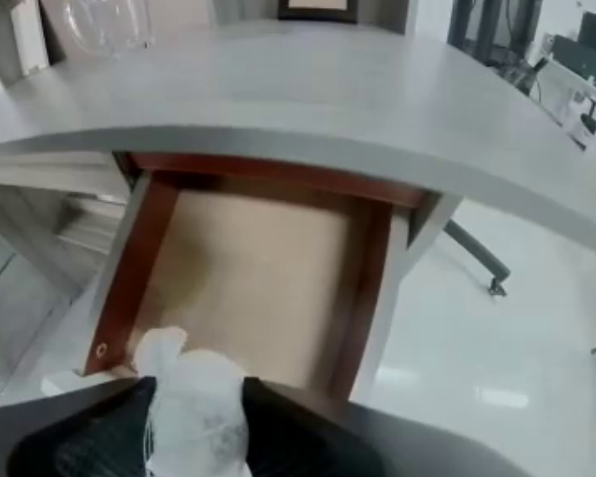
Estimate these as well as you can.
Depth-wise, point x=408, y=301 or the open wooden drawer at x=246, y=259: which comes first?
open wooden drawer at x=246, y=259
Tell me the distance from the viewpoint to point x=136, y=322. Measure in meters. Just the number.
0.179
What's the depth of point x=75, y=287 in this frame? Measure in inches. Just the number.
26.9
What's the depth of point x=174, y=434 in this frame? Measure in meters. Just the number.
0.075
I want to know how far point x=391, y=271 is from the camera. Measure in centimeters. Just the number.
15.9
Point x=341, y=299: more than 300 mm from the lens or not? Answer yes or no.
no
